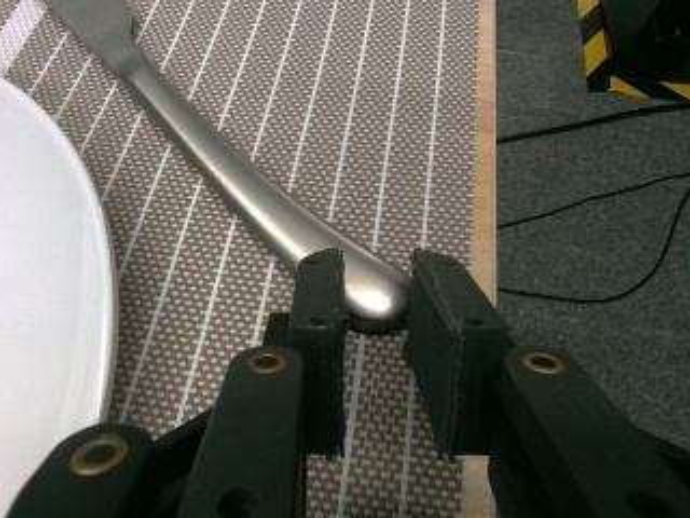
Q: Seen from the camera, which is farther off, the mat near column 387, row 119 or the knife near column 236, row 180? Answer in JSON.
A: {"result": "mat"}
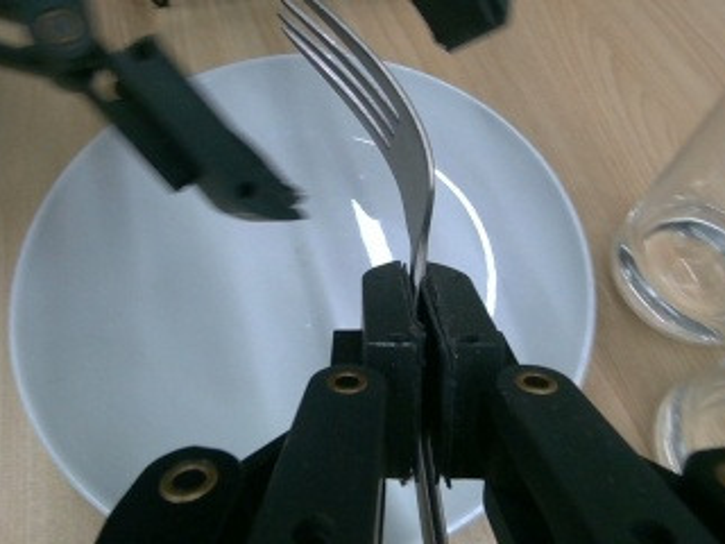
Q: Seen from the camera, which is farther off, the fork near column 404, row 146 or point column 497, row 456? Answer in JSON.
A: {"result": "fork near column 404, row 146"}
